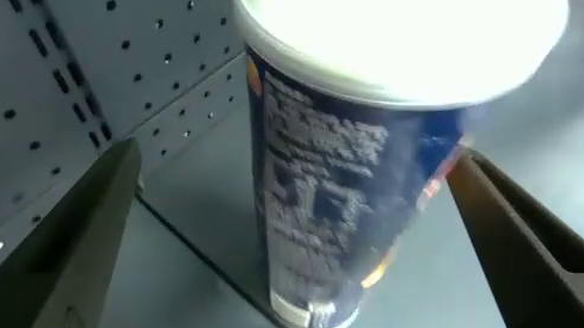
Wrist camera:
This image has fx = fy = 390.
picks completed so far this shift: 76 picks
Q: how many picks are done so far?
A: 76 picks
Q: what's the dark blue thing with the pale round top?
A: a can or canister
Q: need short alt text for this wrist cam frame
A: Blue canister between two gripper fingers
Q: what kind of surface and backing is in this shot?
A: A plain grey shelf-like surface with perforated grey panels behind it.
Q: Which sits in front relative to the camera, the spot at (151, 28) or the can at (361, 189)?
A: the can at (361, 189)
